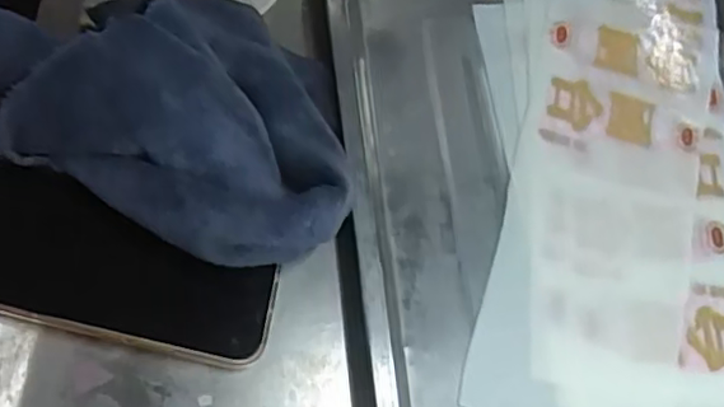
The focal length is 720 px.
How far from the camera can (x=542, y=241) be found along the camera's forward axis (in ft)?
1.342

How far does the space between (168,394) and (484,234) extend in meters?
0.188

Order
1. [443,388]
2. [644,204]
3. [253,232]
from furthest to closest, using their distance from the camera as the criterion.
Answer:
[644,204] → [443,388] → [253,232]

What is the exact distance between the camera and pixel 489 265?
0.397 metres

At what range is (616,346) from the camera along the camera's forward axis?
0.393m

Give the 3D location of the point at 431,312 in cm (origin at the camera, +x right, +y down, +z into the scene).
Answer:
(3.4, 5.6, 37.4)

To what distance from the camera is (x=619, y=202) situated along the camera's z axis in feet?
1.418

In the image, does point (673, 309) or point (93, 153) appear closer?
point (93, 153)

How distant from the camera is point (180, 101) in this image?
311 millimetres

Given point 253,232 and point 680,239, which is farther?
point 680,239

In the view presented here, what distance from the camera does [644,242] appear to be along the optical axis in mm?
425

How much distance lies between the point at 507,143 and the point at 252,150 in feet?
0.527

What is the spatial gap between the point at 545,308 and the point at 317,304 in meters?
0.119

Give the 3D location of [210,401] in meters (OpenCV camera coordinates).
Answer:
(-0.071, 0.093, 0.325)

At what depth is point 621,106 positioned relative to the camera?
46.4cm

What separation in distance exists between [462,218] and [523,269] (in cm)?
4.1

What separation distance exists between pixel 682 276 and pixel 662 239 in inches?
0.87

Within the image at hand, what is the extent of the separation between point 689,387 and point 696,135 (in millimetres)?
153

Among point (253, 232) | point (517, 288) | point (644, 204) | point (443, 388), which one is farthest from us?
point (644, 204)

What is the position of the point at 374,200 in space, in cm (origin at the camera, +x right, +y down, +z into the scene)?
(0.5, -0.1, 38.2)

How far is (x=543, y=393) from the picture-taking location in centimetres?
37.0

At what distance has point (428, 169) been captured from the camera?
0.411 metres

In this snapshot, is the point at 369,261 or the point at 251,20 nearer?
the point at 369,261
